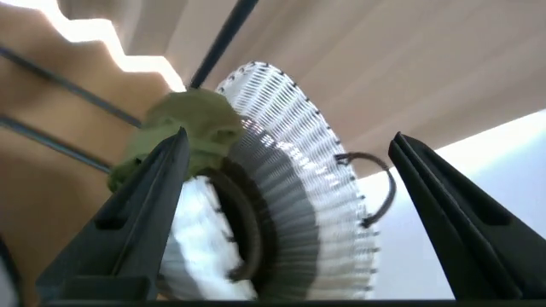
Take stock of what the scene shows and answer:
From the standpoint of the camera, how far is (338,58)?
0.725 meters

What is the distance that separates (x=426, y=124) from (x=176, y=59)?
31.14 inches

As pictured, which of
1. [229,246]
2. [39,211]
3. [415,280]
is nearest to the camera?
[229,246]

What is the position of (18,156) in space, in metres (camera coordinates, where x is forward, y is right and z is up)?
(0.615, -0.565, -0.005)

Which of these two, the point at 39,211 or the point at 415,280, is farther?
the point at 415,280

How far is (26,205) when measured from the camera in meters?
0.601

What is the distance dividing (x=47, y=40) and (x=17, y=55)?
0.074 m

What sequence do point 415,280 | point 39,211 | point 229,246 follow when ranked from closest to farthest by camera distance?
1. point 229,246
2. point 39,211
3. point 415,280

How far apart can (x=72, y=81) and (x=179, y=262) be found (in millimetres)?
560

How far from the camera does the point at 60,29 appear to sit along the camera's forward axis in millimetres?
713

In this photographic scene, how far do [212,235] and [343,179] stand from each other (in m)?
0.314

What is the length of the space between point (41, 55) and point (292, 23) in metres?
0.617

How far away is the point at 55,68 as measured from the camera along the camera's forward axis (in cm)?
68.9

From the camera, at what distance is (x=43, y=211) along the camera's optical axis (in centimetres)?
61.6

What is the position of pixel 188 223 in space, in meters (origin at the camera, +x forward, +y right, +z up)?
(0.407, -0.122, -0.101)

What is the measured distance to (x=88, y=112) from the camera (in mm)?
712

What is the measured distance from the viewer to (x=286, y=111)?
0.598m

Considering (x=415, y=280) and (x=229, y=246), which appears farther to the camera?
(x=415, y=280)

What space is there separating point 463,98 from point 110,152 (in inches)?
38.10

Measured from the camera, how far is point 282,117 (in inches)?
24.07

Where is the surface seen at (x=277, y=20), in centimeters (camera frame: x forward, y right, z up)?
(65.6, 1.4, 31.5)

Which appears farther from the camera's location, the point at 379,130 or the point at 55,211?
the point at 379,130

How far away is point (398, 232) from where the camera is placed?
0.947 meters
